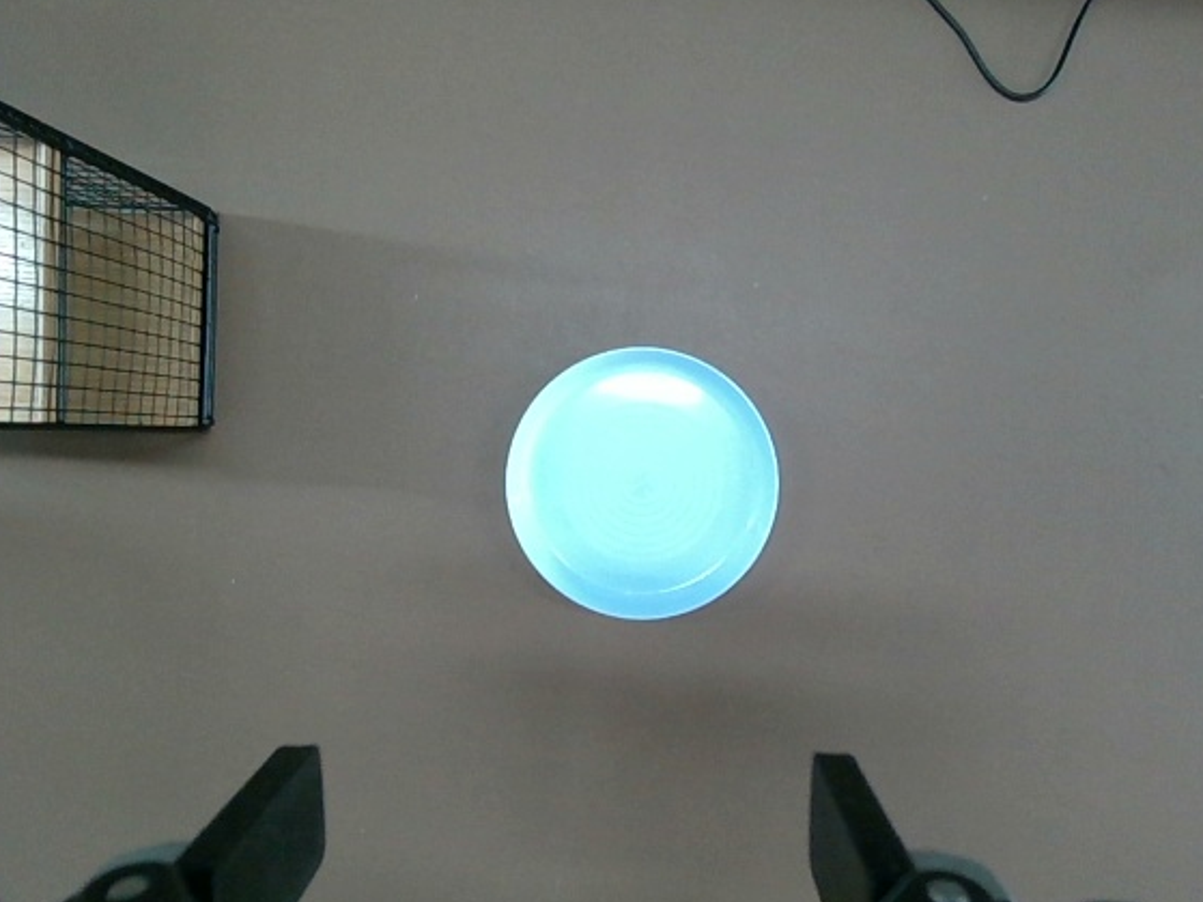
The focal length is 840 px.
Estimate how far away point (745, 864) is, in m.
0.59
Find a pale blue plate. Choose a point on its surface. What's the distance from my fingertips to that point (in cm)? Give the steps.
Where the fingertips would meet: pixel (574, 773), depth ≈ 16.4 cm
Pale blue plate: pixel (640, 476), depth ≈ 58.1 cm
Ahead = object depth − fingertip depth = 58.1 − 16.4 = 41.7 cm
Right of the fingertips ≈ 1.8 cm
Down from the fingertips ≈ -5.5 cm
Total distance = √(ahead² + right² + down²) = √(41.7² + 1.8² + (-5.5)²) = 42.1 cm
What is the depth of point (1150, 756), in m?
0.57
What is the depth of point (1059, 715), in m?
0.57
